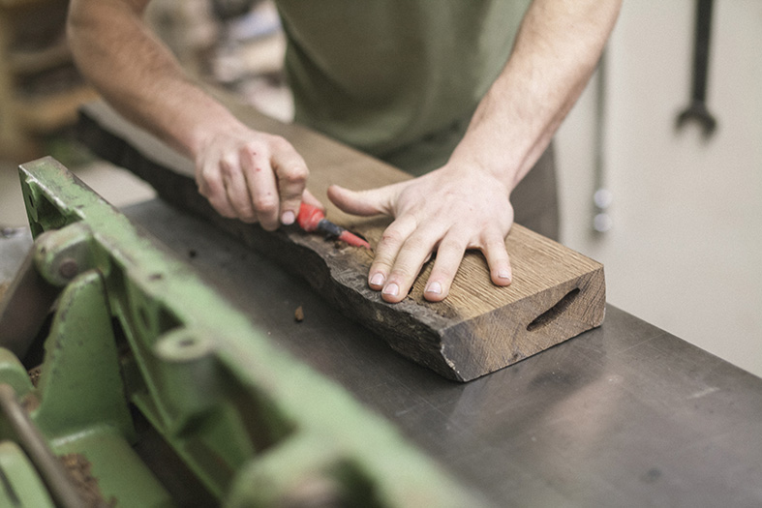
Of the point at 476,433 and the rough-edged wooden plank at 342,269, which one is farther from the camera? the rough-edged wooden plank at 342,269
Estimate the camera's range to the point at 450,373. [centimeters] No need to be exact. around 120 centimeters
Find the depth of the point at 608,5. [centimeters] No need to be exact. around 151 centimeters
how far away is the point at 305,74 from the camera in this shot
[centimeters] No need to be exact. around 186 centimeters
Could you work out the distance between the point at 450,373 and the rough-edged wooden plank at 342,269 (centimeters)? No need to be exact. around 22 centimeters
